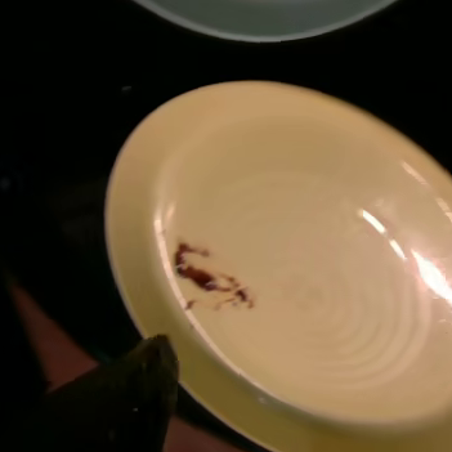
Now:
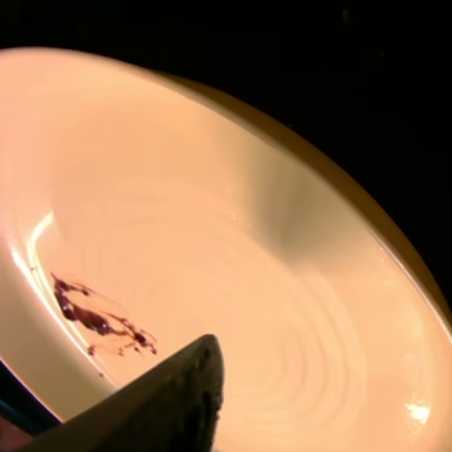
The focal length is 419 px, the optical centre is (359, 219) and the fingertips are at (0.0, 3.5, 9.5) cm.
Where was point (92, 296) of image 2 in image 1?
[210, 258]
